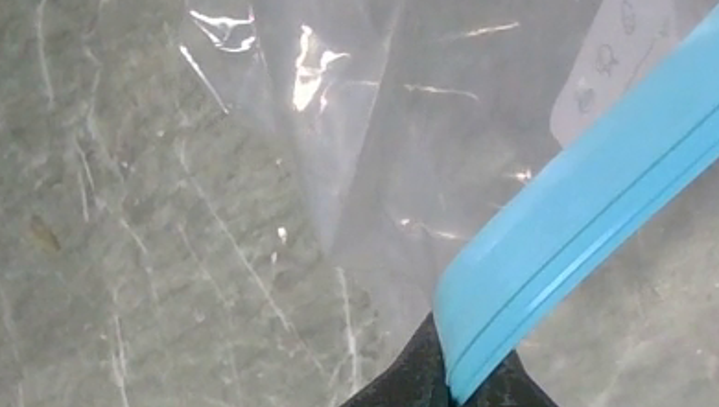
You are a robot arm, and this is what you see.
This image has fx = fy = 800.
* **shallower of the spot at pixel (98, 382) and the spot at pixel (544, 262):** the spot at pixel (544, 262)
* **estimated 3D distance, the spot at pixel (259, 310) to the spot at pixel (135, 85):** 4.6 inches
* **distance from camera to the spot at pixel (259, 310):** 15.4 inches
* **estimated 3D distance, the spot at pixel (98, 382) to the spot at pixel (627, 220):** 16.0 inches
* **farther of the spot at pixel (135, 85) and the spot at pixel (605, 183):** the spot at pixel (135, 85)
